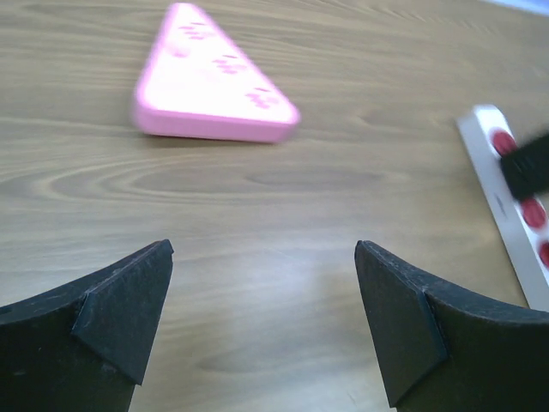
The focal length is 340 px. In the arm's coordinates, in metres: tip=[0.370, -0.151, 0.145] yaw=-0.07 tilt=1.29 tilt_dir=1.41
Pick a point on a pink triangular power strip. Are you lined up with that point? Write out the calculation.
Pink triangular power strip: pixel (201, 89)
Where the gripper would land if lowered straight down: (218, 291)
Gap right in the picture ≈ -0.032 m
Gap up in the picture ≈ 0.150 m
Picture right, in the arm's axes = (cos(yaw), sin(yaw)) = (cos(-0.07), sin(-0.07)) = (0.998, -0.070)
Picture up, in the arm's axes = (-sin(yaw), cos(yaw)) = (0.070, 0.998)
Move = gap right × picture right + gap up × picture up = -0.032 × (0.998, -0.070) + 0.150 × (0.070, 0.998) = (-0.021, 0.152) m
Goal = tip + move = (0.370, -0.151) + (-0.021, 0.152) = (0.349, 0.001) m
Distance to move = √((-0.021)² + 0.152²) = 0.153 m
Lined up (within 0.02 m)? 0.153 ≥ 0.02, so no
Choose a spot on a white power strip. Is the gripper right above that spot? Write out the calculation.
White power strip: pixel (486, 135)
Where the gripper would land if lowered straight down: (218, 291)
Gap right in the picture ≈ 0.292 m
Gap up in the picture ≈ 0.184 m
Picture right, in the arm's axes = (cos(yaw), sin(yaw)) = (cos(-0.07), sin(-0.07)) = (0.998, -0.070)
Picture up, in the arm's axes = (-sin(yaw), cos(yaw)) = (0.070, 0.998)
Move = gap right × picture right + gap up × picture up = 0.292 × (0.998, -0.070) + 0.184 × (0.070, 0.998) = (0.304, 0.163) m
Goal = tip + move = (0.370, -0.151) + (0.304, 0.163) = (0.674, 0.012) m
Distance to move = √(0.304² + 0.163²) = 0.345 m
Lined up (within 0.02 m)? 0.345 ≥ 0.02, so no
